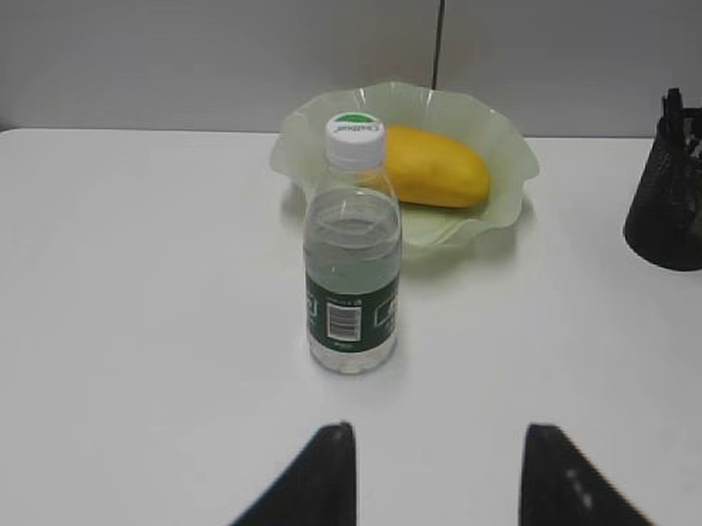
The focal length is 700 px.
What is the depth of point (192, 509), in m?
0.39
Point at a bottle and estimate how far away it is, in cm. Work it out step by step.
Pixel: (354, 235)
Endpoints: (304, 243), (401, 243)
Size in pixels = 401 − 304 = 97 px
True size ≈ 5.6 cm
Depth = focal length × true size / size in pixels = 700 × 5.6 / 97 = 40.4 cm
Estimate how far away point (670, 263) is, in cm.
56.4
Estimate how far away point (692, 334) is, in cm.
51.6
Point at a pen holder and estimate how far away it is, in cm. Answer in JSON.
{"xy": [688, 198], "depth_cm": 52.3}
